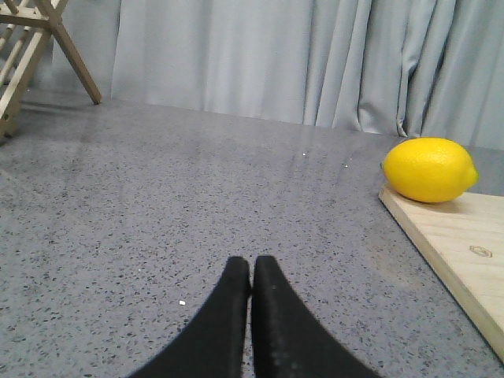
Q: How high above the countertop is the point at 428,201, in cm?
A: About 2.5 centimetres.
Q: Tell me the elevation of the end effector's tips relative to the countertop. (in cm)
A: About 9.8 centimetres.
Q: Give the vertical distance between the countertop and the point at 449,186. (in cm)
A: About 4.9 centimetres.
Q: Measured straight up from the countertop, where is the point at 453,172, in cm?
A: About 6.3 centimetres.
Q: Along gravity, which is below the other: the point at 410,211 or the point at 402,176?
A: The point at 410,211.
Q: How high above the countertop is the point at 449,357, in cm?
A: About 0.0 centimetres.
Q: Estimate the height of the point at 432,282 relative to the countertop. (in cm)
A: About 0.0 centimetres.
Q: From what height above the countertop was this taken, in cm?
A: About 17.0 centimetres.
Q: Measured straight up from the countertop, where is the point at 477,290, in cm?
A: About 1.8 centimetres.
